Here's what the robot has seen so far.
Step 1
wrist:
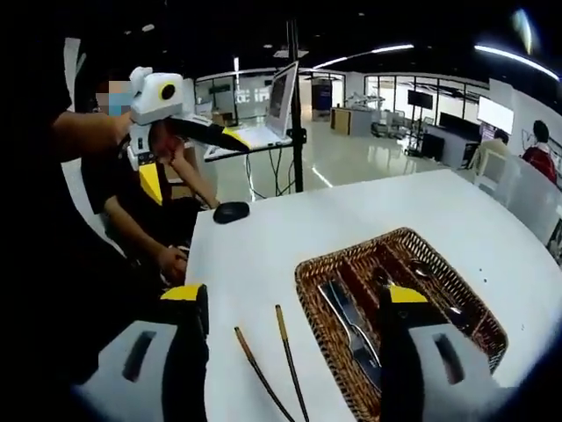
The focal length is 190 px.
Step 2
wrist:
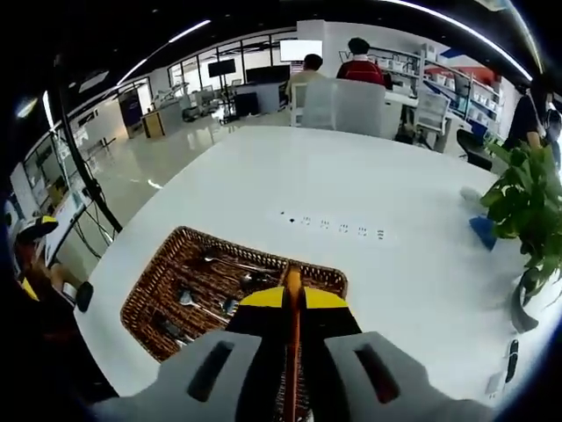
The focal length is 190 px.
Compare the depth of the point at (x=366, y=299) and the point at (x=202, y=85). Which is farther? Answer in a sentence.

I'd go with the point at (x=202, y=85).

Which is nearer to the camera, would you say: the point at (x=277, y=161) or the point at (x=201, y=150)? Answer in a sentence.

The point at (x=277, y=161) is closer.

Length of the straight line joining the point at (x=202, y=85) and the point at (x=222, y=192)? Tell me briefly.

Roughly 590.3 cm in a straight line.

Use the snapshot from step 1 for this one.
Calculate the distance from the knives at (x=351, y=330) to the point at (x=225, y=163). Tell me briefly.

~344.6 cm

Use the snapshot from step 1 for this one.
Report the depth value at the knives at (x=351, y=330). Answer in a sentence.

I'd estimate 21.5 cm.

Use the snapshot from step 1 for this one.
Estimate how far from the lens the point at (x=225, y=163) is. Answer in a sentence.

That's 325.0 cm.

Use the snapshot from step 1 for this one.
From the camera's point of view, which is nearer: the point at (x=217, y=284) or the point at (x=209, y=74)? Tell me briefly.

Going with the point at (x=217, y=284).

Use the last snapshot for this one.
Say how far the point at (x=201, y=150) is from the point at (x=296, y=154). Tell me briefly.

About 264.5 cm apart.

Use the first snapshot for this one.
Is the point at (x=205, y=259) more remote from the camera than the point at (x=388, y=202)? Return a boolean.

false

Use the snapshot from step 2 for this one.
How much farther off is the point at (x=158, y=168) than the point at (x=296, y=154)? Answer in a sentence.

It's 175.9 cm farther away.

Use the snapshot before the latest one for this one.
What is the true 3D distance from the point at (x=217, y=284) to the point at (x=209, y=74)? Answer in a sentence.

I'd say 712.2 cm.

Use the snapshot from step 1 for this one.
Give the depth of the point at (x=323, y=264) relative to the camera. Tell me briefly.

Roughly 29.3 cm from the viewpoint.

